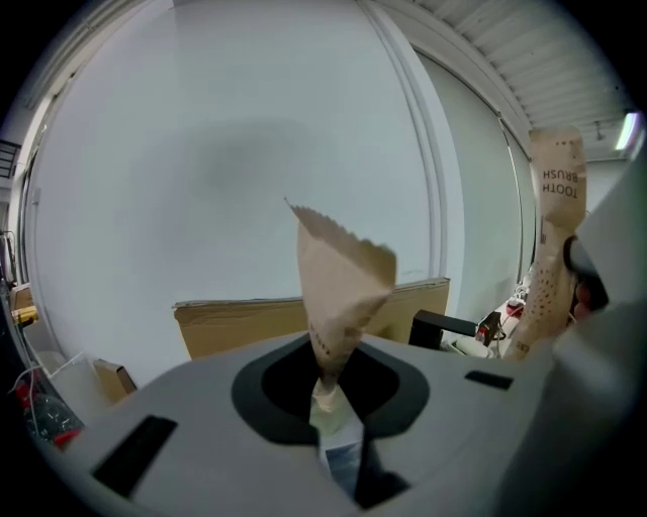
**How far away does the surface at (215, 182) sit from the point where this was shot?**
around 22.4 centimetres

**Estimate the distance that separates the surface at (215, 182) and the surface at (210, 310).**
around 23.1 centimetres

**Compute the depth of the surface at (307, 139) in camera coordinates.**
around 25.5 centimetres

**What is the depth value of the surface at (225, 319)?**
around 23.0 centimetres

